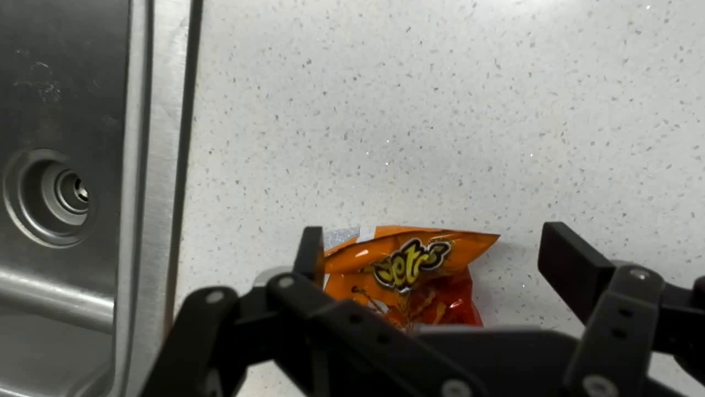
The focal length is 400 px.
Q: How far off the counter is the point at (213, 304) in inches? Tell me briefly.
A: It's 6.9 inches up.
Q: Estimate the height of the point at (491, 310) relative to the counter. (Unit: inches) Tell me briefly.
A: It's 0.0 inches up.
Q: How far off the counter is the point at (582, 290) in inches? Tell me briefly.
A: Its height is 5.3 inches.
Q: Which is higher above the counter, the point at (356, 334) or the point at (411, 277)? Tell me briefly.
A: It's the point at (356, 334).
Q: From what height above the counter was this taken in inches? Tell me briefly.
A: It's 10.3 inches up.
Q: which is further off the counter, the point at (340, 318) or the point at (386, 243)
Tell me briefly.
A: The point at (340, 318) is higher.
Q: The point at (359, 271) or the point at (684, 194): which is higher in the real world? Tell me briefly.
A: It's the point at (359, 271).
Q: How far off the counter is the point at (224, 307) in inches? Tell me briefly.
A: It's 6.9 inches up.
